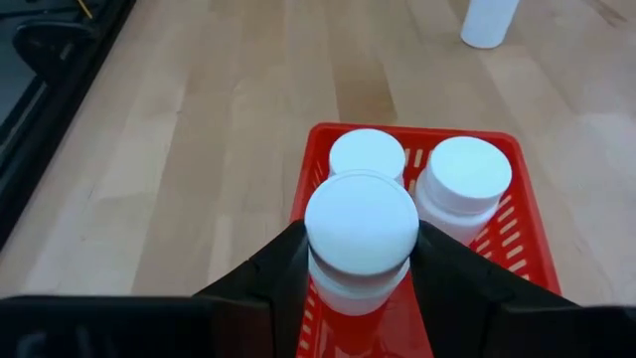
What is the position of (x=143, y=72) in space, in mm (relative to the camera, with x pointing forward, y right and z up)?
(331, -184, 114)

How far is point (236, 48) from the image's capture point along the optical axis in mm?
345

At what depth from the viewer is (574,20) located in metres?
0.333

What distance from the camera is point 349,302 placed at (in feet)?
0.379

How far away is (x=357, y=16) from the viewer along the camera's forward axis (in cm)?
36.6

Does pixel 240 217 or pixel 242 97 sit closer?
pixel 240 217

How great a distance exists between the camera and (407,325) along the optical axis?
0.177 m

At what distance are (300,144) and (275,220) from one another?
0.229 feet

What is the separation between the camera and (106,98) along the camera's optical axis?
308mm

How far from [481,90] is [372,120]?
4.08 inches

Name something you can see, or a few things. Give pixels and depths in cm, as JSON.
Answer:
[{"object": "pill bottle", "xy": [362, 239], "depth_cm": 10.2}]

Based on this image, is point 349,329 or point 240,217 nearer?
point 349,329

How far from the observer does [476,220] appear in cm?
15.3

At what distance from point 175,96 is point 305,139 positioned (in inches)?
5.54

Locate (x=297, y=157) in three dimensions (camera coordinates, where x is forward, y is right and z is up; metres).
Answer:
(0.253, -0.018, 0.019)

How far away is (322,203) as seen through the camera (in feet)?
0.355

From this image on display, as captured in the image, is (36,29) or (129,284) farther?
(36,29)

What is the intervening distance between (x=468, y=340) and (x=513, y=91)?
0.909 feet
